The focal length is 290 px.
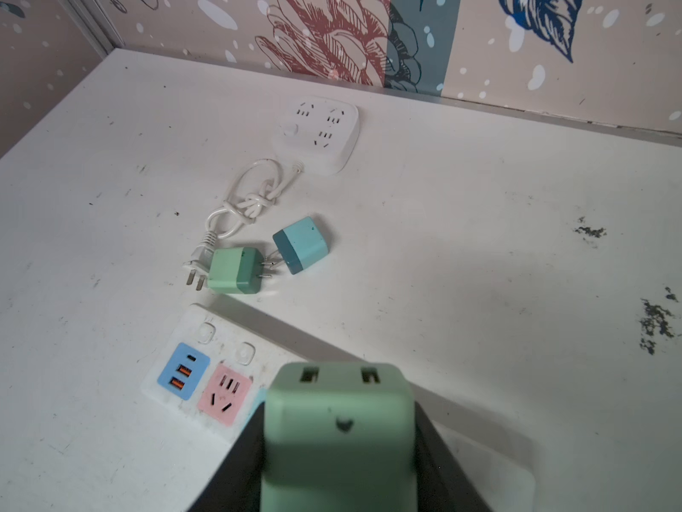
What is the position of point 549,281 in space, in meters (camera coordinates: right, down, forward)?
(0.202, 0.023, 0.280)

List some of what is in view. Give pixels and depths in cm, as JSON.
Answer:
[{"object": "green plug", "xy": [339, 426], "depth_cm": 7.4}]

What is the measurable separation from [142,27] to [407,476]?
0.735m

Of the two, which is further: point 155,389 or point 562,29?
point 562,29

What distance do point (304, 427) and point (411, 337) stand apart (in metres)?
0.209

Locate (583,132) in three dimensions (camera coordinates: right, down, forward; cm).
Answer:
(30.0, -14.3, 35.3)

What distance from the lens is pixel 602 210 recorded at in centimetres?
30.6

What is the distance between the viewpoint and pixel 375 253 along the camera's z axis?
306 mm

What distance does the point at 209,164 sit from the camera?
1.251 feet

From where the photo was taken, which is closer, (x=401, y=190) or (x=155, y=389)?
(x=155, y=389)

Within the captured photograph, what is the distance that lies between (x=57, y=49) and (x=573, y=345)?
858 millimetres

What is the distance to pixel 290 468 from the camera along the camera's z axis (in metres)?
0.073

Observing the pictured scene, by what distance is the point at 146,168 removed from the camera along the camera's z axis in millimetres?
388

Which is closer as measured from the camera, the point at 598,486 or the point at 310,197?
the point at 598,486

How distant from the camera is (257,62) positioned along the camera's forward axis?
493 mm

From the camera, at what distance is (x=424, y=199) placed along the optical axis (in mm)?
330

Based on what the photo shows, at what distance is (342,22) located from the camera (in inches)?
15.69

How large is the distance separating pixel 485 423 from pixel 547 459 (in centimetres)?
4.7
